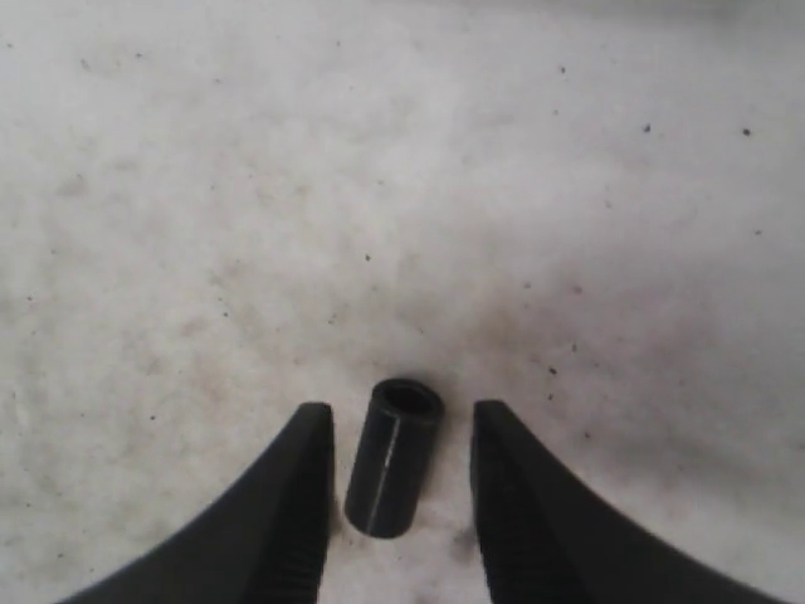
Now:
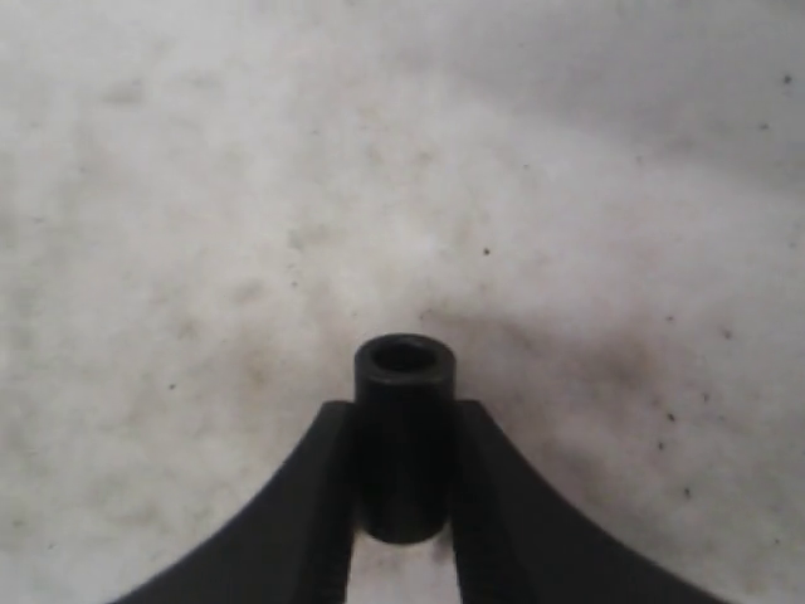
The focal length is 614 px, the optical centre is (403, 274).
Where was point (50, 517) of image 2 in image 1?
[82, 545]
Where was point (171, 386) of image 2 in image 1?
[152, 417]
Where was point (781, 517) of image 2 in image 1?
[678, 446]
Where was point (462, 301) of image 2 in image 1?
[359, 302]
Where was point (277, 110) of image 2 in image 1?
[182, 177]
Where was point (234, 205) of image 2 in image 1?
[168, 258]
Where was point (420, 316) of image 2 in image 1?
[329, 321]
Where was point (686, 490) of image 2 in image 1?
[586, 433]
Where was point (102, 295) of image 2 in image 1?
[86, 349]
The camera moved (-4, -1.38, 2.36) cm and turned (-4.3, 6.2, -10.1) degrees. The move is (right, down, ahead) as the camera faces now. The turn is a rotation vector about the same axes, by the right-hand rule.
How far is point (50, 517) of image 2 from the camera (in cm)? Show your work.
Match in image 1: (82, 545)
Lens distortion: small
Without the rotation = (82, 545) rotated by (4.3, -6.2, 10.1) degrees = (-39, 440)
Shift in x = -39 - 50 = -89 px
Pixels from centre = -39 - 403 = -442 px
Depth = (focal length * move right - pixels from centre * move ahead) / shift = (614 * (-4) - (-442) * 2.36) / (-89) = (-2456 - (-1043.12)) / (-89) = -1412.88 / (-89) = 15.9 cm
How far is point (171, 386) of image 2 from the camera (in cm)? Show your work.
Match in image 1: (152, 417)
Lens distortion: small
Without the rotation = (152, 417) rotated by (4.3, -6.2, 10.1) degrees = (56, 322)
Shift in x = 56 - 171 = -115 px
Pixels from centre = 56 - 403 = -347 px
Depth = (focal length * move right - pixels from centre * move ahead) / shift = (614 * (-4) - (-347) * 2.36) / (-115) = (-2456 - (-818.92)) / (-115) = -1637.08 / (-115) = 14.2 cm
